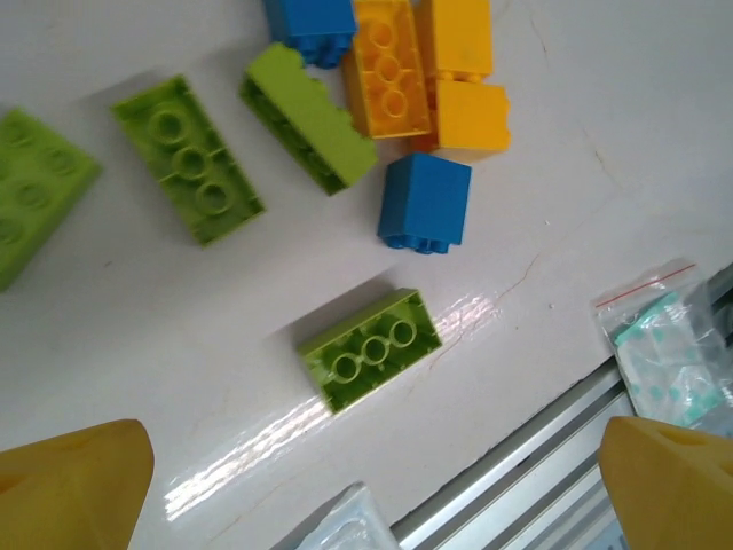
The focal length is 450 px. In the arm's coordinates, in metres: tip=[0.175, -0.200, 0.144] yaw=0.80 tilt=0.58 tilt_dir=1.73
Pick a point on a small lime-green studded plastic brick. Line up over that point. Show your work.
Small lime-green studded plastic brick: pixel (47, 172)
Where the gripper would land: (274, 351)
Offset right in the image ~ -0.085 m
Offset up in the image ~ 0.075 m
Image right, in the arm's axes = (cos(yaw), sin(yaw)) = (cos(0.80), sin(0.80)) = (0.697, 0.717)
Image up, in the arm's axes = (-sin(yaw), cos(yaw)) = (-0.717, 0.697)
Move = offset right * image right + offset up * image up = -0.085 * (0.697, 0.717) + 0.075 * (-0.717, 0.697) = (-0.113, -0.009) m
Target = tip + move = (0.175, -0.200) + (-0.113, -0.009) = (0.062, -0.209) m
Length of the move = sqrt((-0.113)**2 + (-0.009)**2) = 0.113 m
Lined up before the move (within 0.02 m)? 0.113 >= 0.02, so no
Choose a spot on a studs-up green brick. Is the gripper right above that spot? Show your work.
Studs-up green brick: pixel (289, 100)
Where the gripper would land: (274, 351)
Offset right in the image ~ 0.002 m
Offset up in the image ~ 0.107 m
Image right, in the arm's axes = (cos(yaw), sin(yaw)) = (cos(0.80), sin(0.80)) = (0.697, 0.717)
Image up, in the arm's axes = (-sin(yaw), cos(yaw)) = (-0.717, 0.697)
Move = offset right * image right + offset up * image up = 0.002 * (0.697, 0.717) + 0.107 * (-0.717, 0.697) = (-0.075, 0.076) m
Target = tip + move = (0.175, -0.200) + (-0.075, 0.076) = (0.100, -0.124) m
Length of the move = sqrt((-0.075)**2 + 0.076**2) = 0.107 m
Lined up (within 0.02 m)? 0.107 >= 0.02, so no
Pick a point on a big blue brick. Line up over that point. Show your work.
Big blue brick: pixel (426, 188)
Where the gripper would land: (274, 351)
Offset right in the image ~ 0.064 m
Offset up in the image ~ 0.075 m
Image right, in the arm's axes = (cos(yaw), sin(yaw)) = (cos(0.80), sin(0.80)) = (0.697, 0.717)
Image up, in the arm's axes = (-sin(yaw), cos(yaw)) = (-0.717, 0.697)
Move = offset right * image right + offset up * image up = 0.064 * (0.697, 0.717) + 0.075 * (-0.717, 0.697) = (-0.009, 0.098) m
Target = tip + move = (0.175, -0.200) + (-0.009, 0.098) = (0.166, -0.102) m
Length of the move = sqrt((-0.009)**2 + 0.098**2) = 0.098 m
Lined up before the move (within 0.02 m)? 0.098 >= 0.02, so no
